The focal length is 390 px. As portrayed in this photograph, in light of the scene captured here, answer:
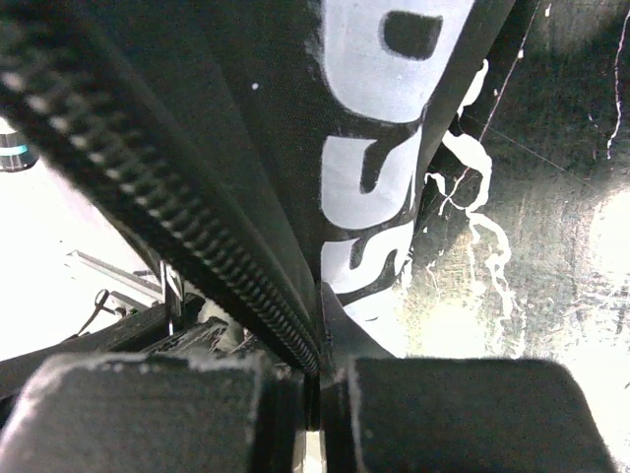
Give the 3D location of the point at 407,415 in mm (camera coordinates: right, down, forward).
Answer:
(7, 15, 32)

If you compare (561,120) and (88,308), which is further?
(88,308)

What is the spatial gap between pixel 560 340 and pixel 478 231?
2.55 inches

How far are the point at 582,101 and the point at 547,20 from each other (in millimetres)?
31

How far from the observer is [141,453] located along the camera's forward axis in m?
0.029

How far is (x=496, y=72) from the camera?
14.7cm

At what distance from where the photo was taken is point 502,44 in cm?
14.2

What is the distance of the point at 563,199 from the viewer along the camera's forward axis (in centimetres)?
15.3

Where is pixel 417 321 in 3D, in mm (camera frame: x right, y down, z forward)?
(60, 49, 232)

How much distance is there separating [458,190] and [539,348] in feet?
0.294

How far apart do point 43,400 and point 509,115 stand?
0.549 ft

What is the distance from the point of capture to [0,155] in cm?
46.1

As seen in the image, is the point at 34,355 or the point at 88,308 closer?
the point at 34,355

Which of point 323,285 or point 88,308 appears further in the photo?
point 88,308

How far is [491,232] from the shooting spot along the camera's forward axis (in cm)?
17.8

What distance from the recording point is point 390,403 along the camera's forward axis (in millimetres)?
35

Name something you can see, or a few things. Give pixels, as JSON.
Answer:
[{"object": "white lettering", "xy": [344, 178]}]

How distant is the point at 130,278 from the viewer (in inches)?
20.95
